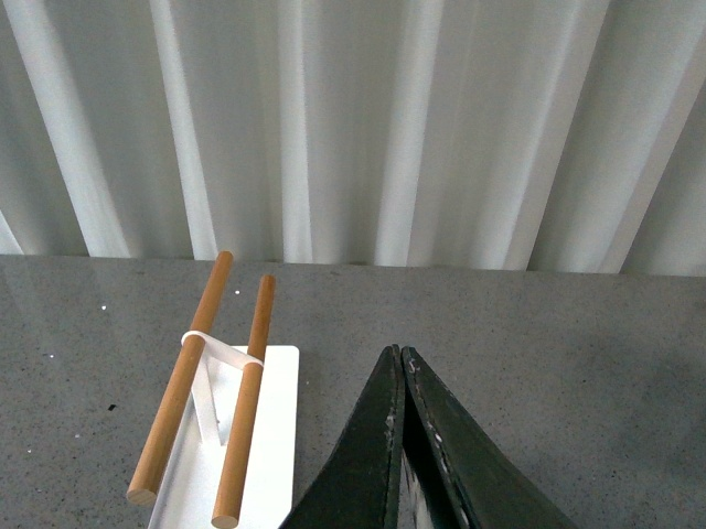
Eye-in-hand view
Query: Could you estimate how far the spot at (536,161) is from the camera? Use inches.
Result: The estimated depth of the spot at (536,161) from the camera is 22.8 inches.
Query: How far does the spot at (36,423) lie from the point of view of this shot? Use inches.
Result: The distance between the camera and the spot at (36,423) comes out to 16.0 inches.
Query: Along the viewing direction, how far away is the spot at (439,131)? Use inches.
Result: In this image, the depth of the spot at (439,131) is roughly 22.1 inches.
Query: What depth does the camera see the spot at (137,29) at? Use inches.
Result: The distance from the camera to the spot at (137,29) is 20.5 inches.
Query: What's the straight distance from the spot at (532,200) over to the spot at (536,161)? Use inches.
Result: The segment joining the spot at (532,200) and the spot at (536,161) has a length of 2.3 inches.
Query: Depth of the spot at (649,142) from the viewer? Use inches.
Result: The spot at (649,142) is at a depth of 22.2 inches.
